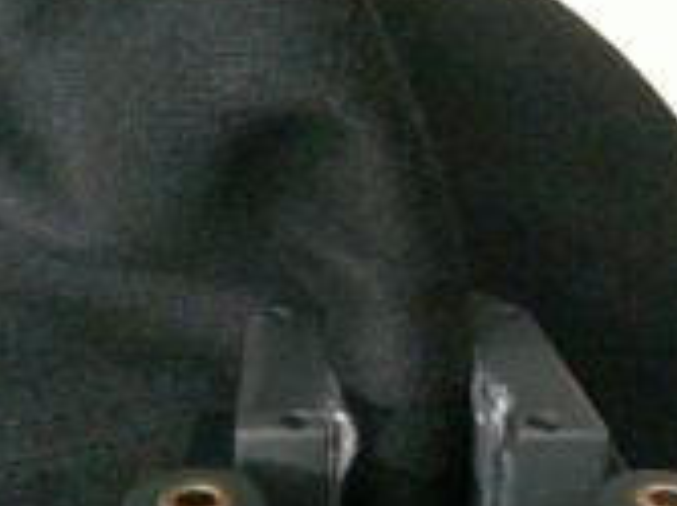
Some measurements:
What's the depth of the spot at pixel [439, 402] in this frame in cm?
8.8

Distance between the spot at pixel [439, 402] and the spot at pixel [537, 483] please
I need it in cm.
1.4

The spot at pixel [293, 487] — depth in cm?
7.8

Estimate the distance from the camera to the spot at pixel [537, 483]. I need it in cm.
7.8

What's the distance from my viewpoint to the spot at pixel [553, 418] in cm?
7.9

